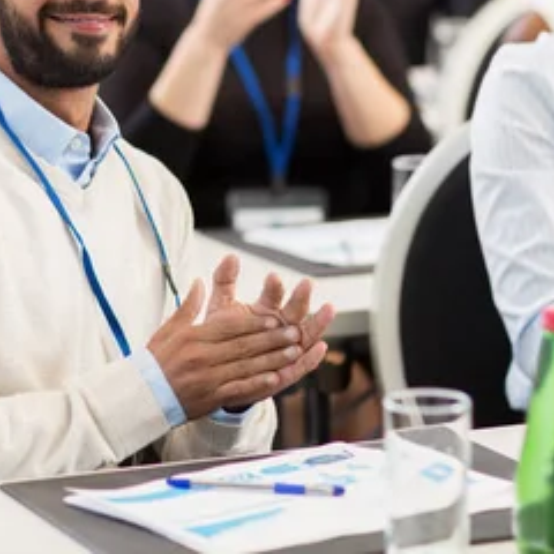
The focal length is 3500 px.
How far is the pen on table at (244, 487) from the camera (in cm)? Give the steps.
Opposite edges: (165, 482), (346, 491)
Real span ≈ 15.3 cm
Apparent span = √((346 − 165)² + (491 − 482)²) = 181 px
Depth = focal length × real span ÷ apparent span = 3500 × 15.3 ÷ 181 = 295.9 cm
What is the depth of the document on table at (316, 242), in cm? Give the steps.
Opposite edges: (243, 240), (386, 231)
Real span ≈ 22.3 cm
Apparent span = √((386 − 243)² + (240 − 231)²) = 143 px
Depth = focal length × real span ÷ apparent span = 3500 × 22.3 ÷ 143 = 545.8 cm
